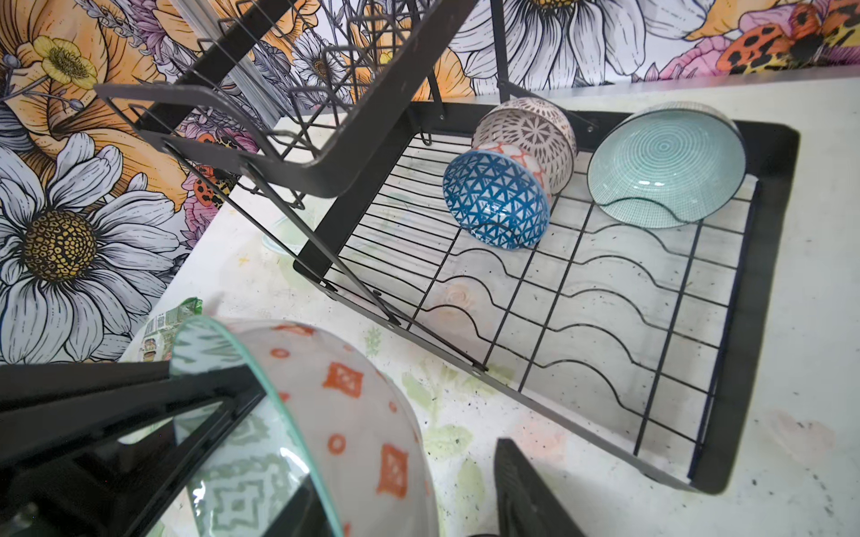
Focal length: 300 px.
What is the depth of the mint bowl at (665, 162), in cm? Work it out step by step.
Actual span ≈ 10.9 cm
Edge pixels: (652, 107), (680, 225)
Span in the image = sqrt((680 - 652)^2 + (225 - 107)^2) = 121 px
Depth = focal length * actual span / span in the image = 300 * 10.9 / 121 = 27.0 cm
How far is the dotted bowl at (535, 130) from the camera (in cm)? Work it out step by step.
Actual span ≈ 9.6 cm
Edge pixels: (489, 112), (573, 162)
Span in the image = sqrt((573 - 489)^2 + (162 - 112)^2) = 98 px
Depth = focal length * actual span / span in the image = 300 * 9.6 / 98 = 29.4 cm
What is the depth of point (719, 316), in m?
0.24
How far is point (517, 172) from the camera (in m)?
0.27
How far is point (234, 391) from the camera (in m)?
0.12
